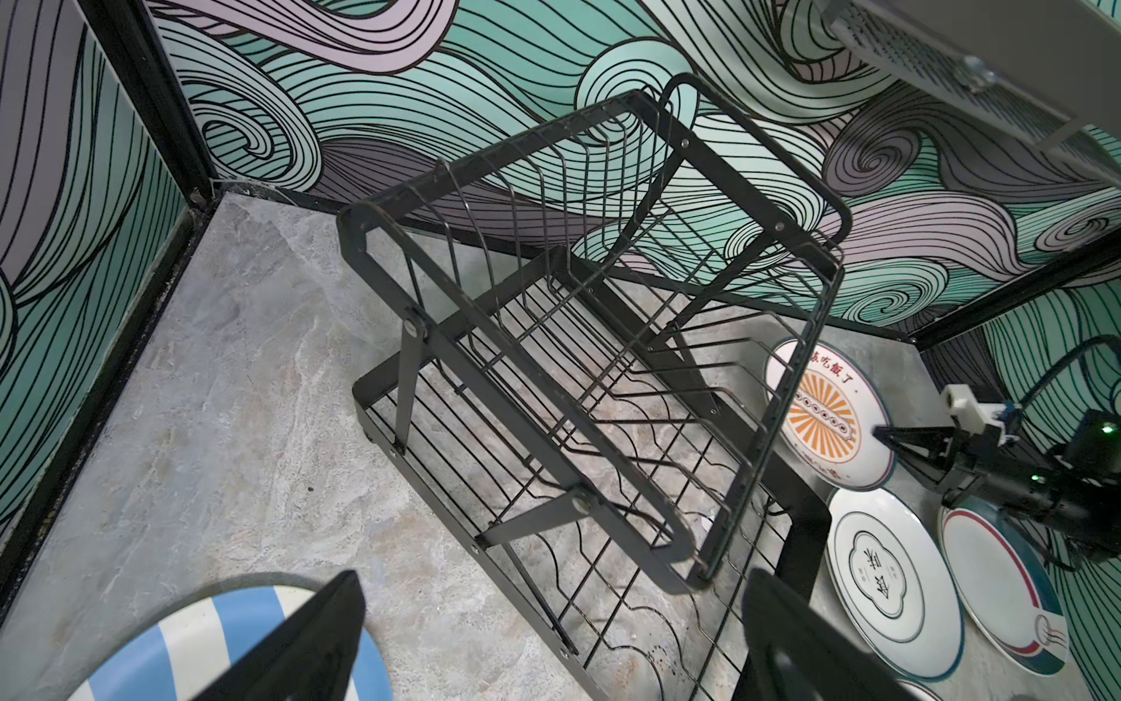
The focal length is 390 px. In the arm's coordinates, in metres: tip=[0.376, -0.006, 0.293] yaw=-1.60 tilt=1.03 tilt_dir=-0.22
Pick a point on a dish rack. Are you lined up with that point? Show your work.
Dish rack: pixel (616, 529)
Going straight down, the gripper lands at: (451, 600)
Error right in the image ≈ 0.038 m
Error up in the image ≈ 0.018 m
Image right, in the arm's axes = (cos(yaw), sin(yaw)) = (cos(-1.60), sin(-1.60)) = (-0.029, -1.000)
Image up, in the arm's axes = (-sin(yaw), cos(yaw)) = (1.000, -0.029)
Move = error right × image right + error up × image up = 0.038 × (-0.029, -1.000) + 0.018 × (1.000, -0.029) = (0.017, -0.039) m
Target = tip + move = (0.376, -0.006) + (0.017, -0.039) = (0.393, -0.045) m
Length of the move = √(0.017² + (-0.039)²) = 0.043 m
Lined up (within 0.02 m)? 0.043 ≥ 0.02, so no
